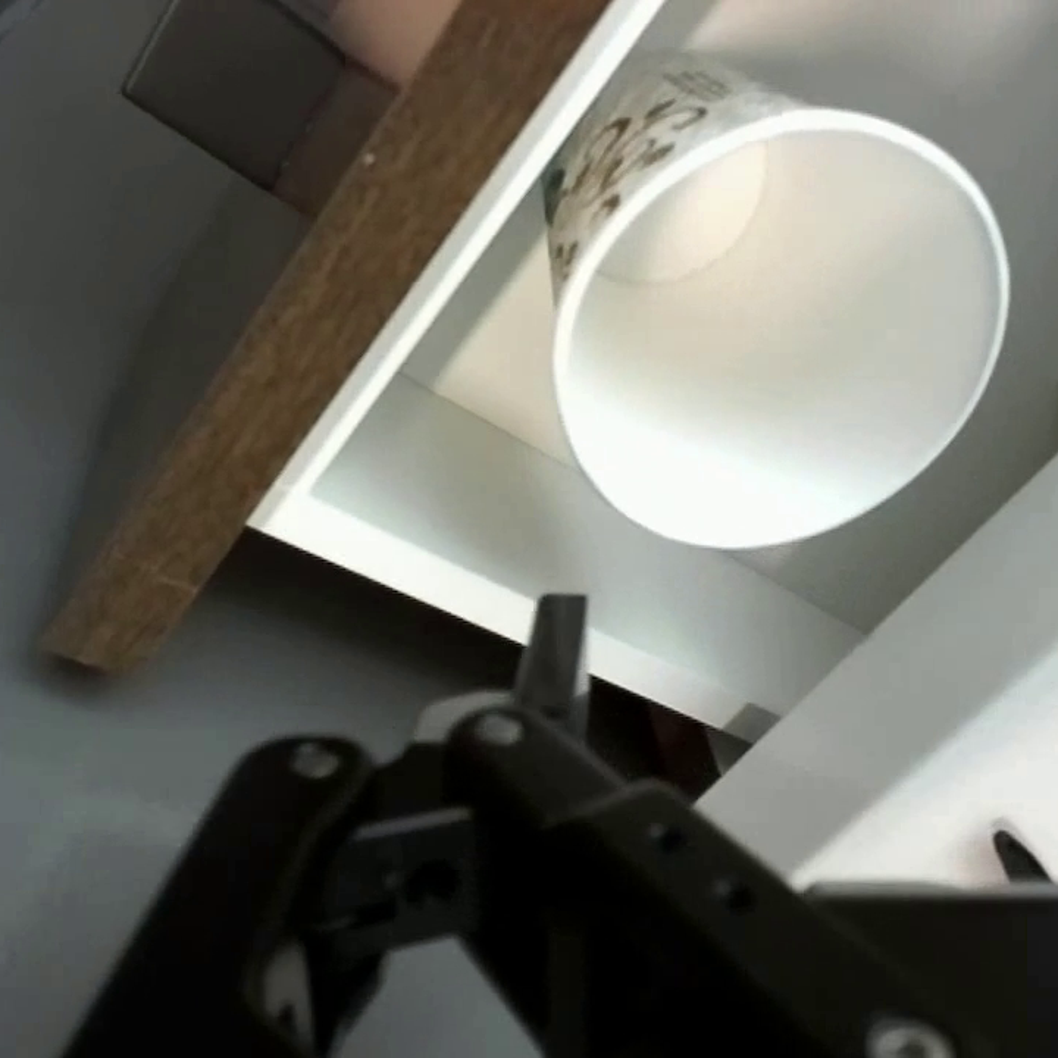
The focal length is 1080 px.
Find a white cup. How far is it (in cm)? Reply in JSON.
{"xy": [781, 252], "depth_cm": 29.9}
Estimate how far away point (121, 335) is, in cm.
33.0
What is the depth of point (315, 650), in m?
0.287
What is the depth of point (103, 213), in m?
0.375
